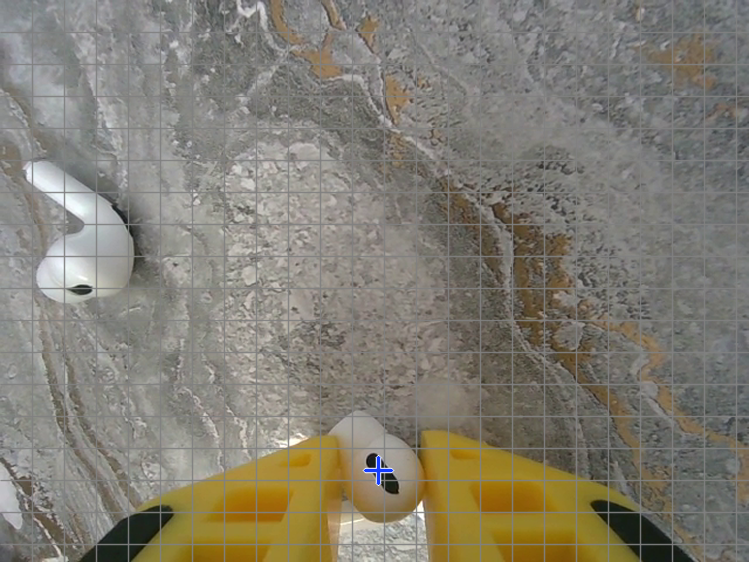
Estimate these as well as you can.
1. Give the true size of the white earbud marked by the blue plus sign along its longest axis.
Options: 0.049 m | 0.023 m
0.023 m
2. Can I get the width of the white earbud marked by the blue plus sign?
0.015 m.
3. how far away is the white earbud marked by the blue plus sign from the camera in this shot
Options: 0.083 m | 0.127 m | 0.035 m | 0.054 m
0.083 m
